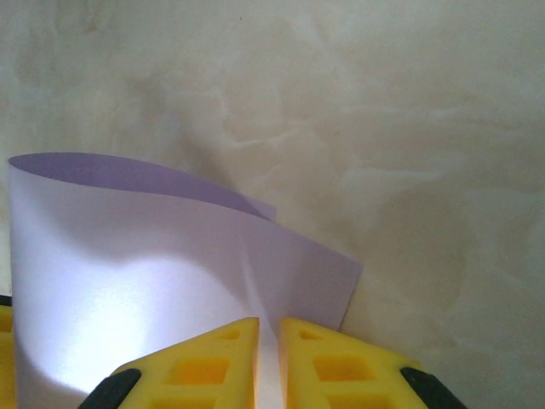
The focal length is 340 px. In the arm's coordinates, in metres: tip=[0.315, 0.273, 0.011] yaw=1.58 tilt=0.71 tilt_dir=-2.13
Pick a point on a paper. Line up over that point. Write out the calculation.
Paper: at (139, 256)
Spot straight below the gripper: (274, 334)
Gap right in the picture ~ -0.045 m
Gap up in the picture ~ 0.018 m
Picture right, in the arm's axes = (cos(yaw), sin(yaw)) = (cos(1.58), sin(1.58)) = (-0.009, 1.000)
Picture up, in the arm's axes = (-sin(yaw), cos(yaw)) = (-1.000, -0.009)
Move = gap right * picture right + gap up * picture up = -0.045 * (-0.009, 1.000) + 0.018 * (-1.000, -0.009) = (-0.018, -0.045) m
Target = tip + move = (0.315, 0.273) + (-0.018, -0.045) = (0.297, 0.228) m
Length of the move = sqrt((-0.018)**2 + (-0.045)**2) = 0.048 m
Lined up before moving (within 0.02 m)? 0.048 >= 0.02, so no
